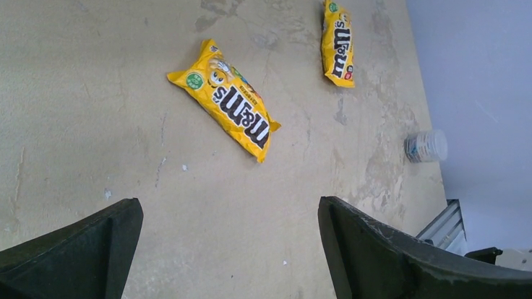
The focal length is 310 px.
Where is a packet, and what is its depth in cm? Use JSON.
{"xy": [211, 81], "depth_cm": 29.1}
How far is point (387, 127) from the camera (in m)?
0.554
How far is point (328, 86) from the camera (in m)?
0.451
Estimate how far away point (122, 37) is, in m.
0.263
